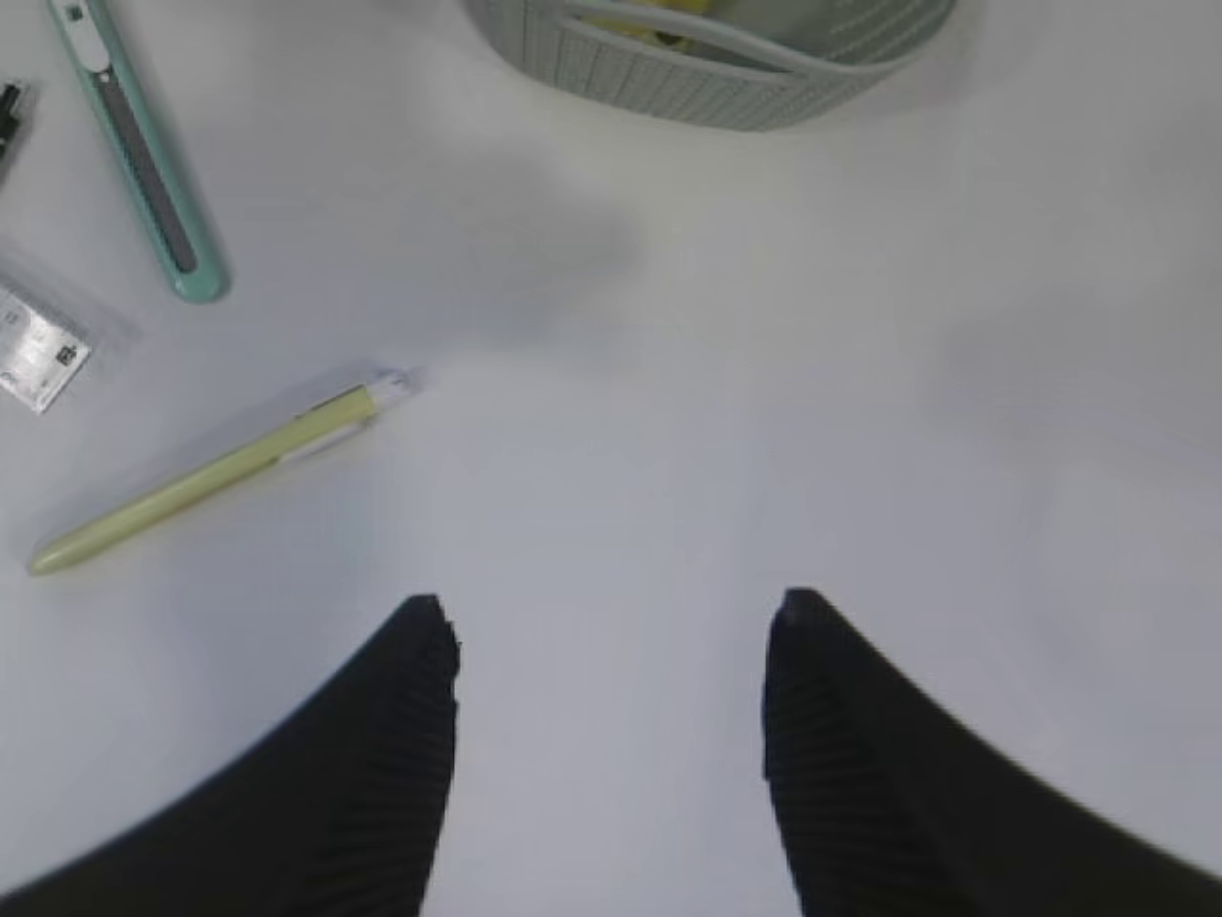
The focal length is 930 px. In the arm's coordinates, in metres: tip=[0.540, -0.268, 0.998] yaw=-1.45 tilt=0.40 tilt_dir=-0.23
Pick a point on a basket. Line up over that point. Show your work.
Basket: pixel (757, 65)
Spot straight below the gripper: (509, 463)
Gap right in the image ≈ 0.068 m
Gap up in the image ≈ 0.120 m
Image right, in the arm's axes = (cos(yaw), sin(yaw)) = (cos(-1.45), sin(-1.45)) = (0.121, -0.993)
Image up, in the arm's axes = (-sin(yaw), cos(yaw)) = (0.993, 0.121)
Move = gap right × image right + gap up × image up = 0.068 × (0.121, -0.993) + 0.120 × (0.993, 0.121) = (0.127, -0.053) m
Target = tip + move = (0.540, -0.268) + (0.127, -0.053) = (0.667, -0.321) m
Distance to move = √(0.127² + (-0.053)²) = 0.138 m
Lined up to begin with (within 0.02 m)? 0.138 ≥ 0.02, so no
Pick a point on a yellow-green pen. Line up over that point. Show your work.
Yellow-green pen: pixel (346, 415)
Spot straight below the gripper: (509, 463)
Gap right in the image ≈ -0.053 m
Gap up in the image ≈ 0.018 m
Image right, in the arm's axes = (cos(yaw), sin(yaw)) = (cos(-1.45), sin(-1.45)) = (0.121, -0.993)
Image up, in the arm's axes = (-sin(yaw), cos(yaw)) = (0.993, 0.121)
Move = gap right × image right + gap up × image up = -0.053 × (0.121, -0.993) + 0.018 × (0.993, 0.121) = (0.011, 0.055) m
Target = tip + move = (0.540, -0.268) + (0.011, 0.055) = (0.551, -0.213) m
Distance to move = √(0.011² + 0.055²) = 0.056 m
Lined up to begin with (within 0.02 m)? 0.056 ≥ 0.02, so no
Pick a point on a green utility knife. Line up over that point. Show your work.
Green utility knife: pixel (167, 209)
Spot straight below the gripper: (509, 463)
Gap right in the image ≈ -0.109 m
Gap up in the image ≈ 0.085 m
Image right, in the arm's axes = (cos(yaw), sin(yaw)) = (cos(-1.45), sin(-1.45)) = (0.121, -0.993)
Image up, in the arm's axes = (-sin(yaw), cos(yaw)) = (0.993, 0.121)
Move = gap right × image right + gap up × image up = -0.109 × (0.121, -0.993) + 0.085 × (0.993, 0.121) = (0.071, 0.119) m
Target = tip + move = (0.540, -0.268) + (0.071, 0.119) = (0.611, -0.149) m
Distance to move = √(0.071² + 0.119²) = 0.139 m
Lined up to begin with (within 0.02 m)? 0.139 ≥ 0.02, so no
